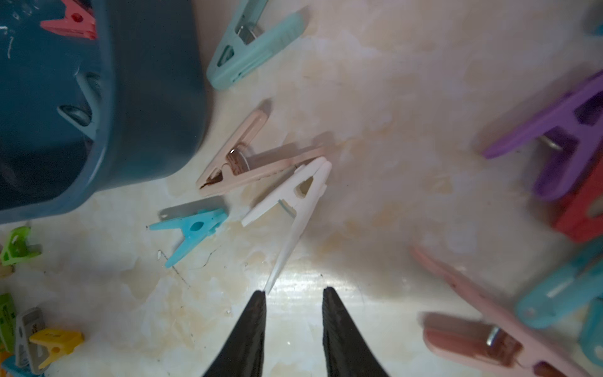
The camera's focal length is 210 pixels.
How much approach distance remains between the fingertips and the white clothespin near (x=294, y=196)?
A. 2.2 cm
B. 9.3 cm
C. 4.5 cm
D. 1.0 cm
C

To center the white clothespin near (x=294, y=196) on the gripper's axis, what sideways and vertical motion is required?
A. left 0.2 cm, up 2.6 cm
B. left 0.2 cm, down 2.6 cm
A

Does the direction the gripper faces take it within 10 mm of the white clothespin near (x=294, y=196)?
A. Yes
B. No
B

